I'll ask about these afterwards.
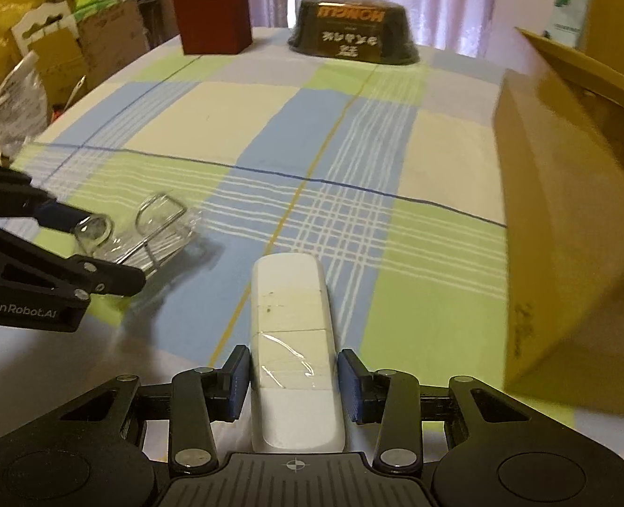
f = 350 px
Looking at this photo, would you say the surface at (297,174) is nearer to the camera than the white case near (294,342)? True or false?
False

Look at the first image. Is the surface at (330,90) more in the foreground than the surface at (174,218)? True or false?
False

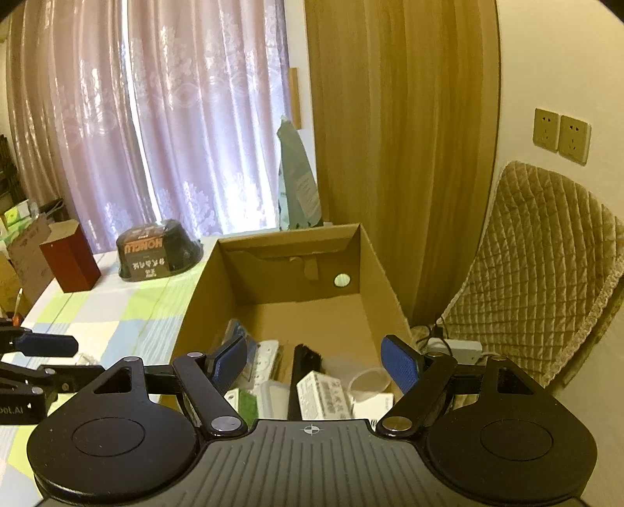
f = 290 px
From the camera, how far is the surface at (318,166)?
63.2 centimetres

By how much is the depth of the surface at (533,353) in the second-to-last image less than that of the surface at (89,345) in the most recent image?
25.9 centimetres

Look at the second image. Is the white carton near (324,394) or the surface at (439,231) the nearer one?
The white carton near (324,394)

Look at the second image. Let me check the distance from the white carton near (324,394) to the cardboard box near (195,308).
16.6 centimetres

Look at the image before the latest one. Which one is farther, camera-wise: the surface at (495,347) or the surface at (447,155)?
The surface at (447,155)

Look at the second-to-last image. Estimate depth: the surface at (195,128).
34.5 centimetres

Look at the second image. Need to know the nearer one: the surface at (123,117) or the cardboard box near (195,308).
The cardboard box near (195,308)

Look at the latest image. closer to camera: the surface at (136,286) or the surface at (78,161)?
The surface at (136,286)

